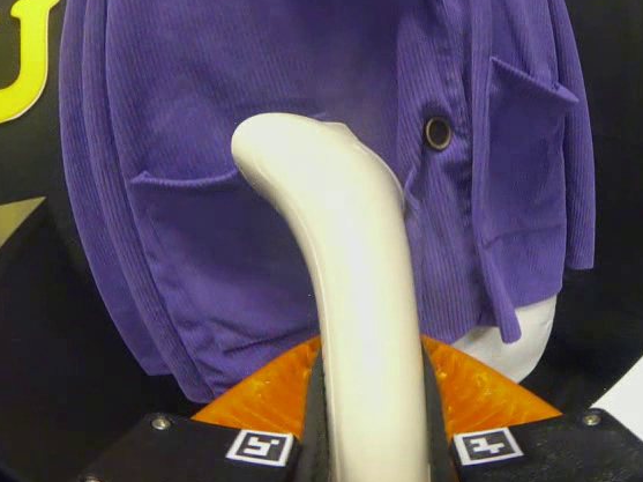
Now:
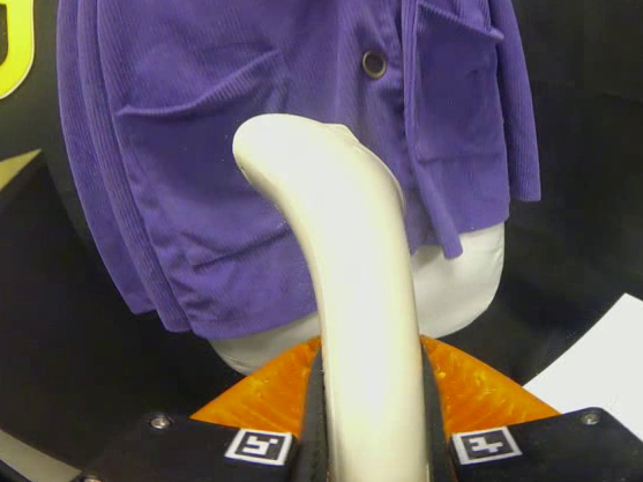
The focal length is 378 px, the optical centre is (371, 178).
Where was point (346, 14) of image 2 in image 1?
[407, 71]
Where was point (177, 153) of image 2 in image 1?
[204, 230]
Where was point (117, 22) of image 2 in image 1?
[130, 66]
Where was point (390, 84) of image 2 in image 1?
[456, 157]
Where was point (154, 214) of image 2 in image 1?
[176, 295]
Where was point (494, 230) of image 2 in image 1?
[547, 303]
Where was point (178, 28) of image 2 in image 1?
[205, 78]
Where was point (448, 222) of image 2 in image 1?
[505, 298]
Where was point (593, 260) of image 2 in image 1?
[626, 312]
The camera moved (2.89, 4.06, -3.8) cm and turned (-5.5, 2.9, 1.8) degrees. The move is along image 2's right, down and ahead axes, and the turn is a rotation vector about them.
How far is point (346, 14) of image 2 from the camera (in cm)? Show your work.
In image 1: (407, 71)
Lens distortion: too large to triangulate
Depth ≈ 26.4 cm
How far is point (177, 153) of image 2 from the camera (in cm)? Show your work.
In image 1: (204, 230)
Lens distortion: too large to triangulate
Depth ≈ 25.1 cm
